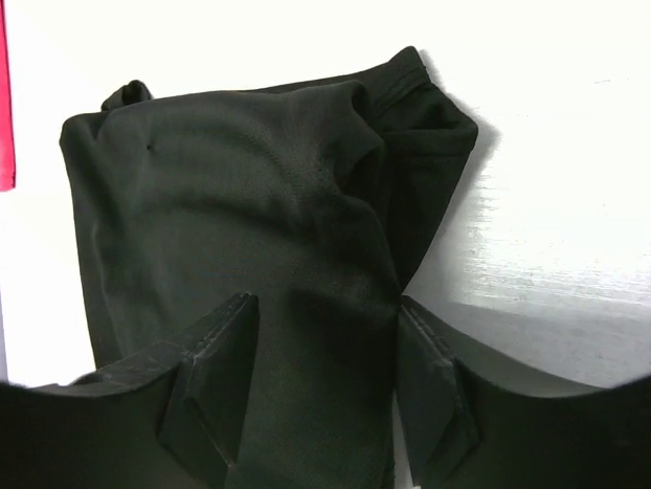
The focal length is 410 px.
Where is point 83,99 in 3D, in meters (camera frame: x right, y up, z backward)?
(-0.194, 0.116, -0.326)

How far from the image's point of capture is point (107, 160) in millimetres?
227

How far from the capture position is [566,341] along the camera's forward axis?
114mm

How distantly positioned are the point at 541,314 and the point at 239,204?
11.0 cm

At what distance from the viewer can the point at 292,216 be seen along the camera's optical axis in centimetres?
14.0

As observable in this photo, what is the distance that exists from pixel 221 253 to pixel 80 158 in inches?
5.12

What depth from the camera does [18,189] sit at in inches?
18.54

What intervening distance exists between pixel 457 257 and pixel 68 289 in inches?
15.04

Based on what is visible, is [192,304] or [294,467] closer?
[294,467]

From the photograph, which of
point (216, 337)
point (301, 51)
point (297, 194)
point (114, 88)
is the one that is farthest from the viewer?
point (114, 88)

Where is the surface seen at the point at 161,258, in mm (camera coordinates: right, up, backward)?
(-81, -7, -203)

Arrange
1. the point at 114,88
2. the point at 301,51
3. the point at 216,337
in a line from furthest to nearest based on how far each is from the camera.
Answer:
the point at 114,88 > the point at 301,51 > the point at 216,337

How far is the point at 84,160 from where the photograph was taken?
9.25 inches

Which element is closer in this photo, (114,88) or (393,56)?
(393,56)

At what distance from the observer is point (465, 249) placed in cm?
13.2

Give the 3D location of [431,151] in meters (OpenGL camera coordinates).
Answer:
(0.033, 0.029, -0.127)

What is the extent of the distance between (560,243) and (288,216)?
0.083 meters

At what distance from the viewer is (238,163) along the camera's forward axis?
0.156 meters

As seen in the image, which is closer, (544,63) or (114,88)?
(544,63)

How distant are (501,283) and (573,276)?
1.9cm

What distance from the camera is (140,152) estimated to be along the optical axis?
205 millimetres

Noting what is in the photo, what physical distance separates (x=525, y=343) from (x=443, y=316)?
1.04 inches

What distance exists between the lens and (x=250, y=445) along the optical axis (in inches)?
6.43
